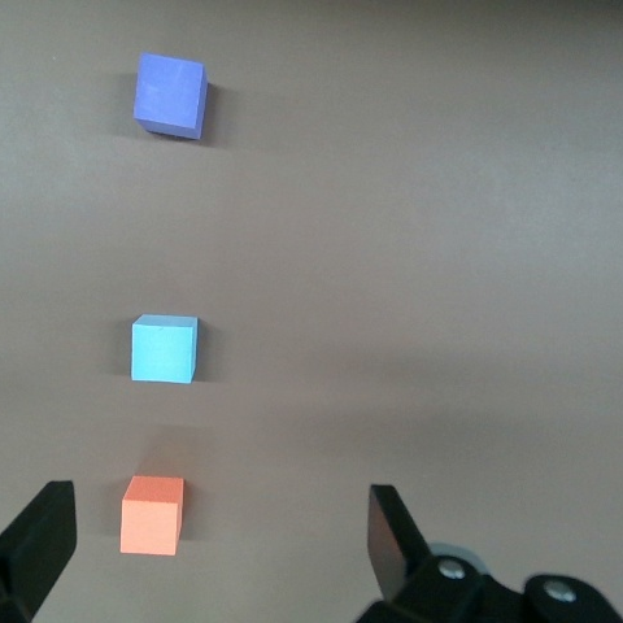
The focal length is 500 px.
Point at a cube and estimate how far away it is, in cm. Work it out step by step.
Pixel: (151, 502)
Opposite edges: (149, 553), (154, 477)
Size in the image = sqrt((154 - 149)^2 + (553 - 477)^2) = 76 px
True size ≈ 8.2 cm
Distance from the camera = focal length * true size / size in the image = 500 * 8.2 / 76 = 53.9 cm
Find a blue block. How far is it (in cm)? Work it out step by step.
Pixel: (171, 87)
Opposite edges: (136, 91), (205, 100)
Size in the image = sqrt((205 - 136)^2 + (100 - 91)^2) = 70 px
True size ≈ 6.5 cm
Distance from the camera = focal length * true size / size in the image = 500 * 6.5 / 70 = 46.4 cm
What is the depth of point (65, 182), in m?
0.537
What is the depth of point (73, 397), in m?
0.578
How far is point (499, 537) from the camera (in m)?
0.631
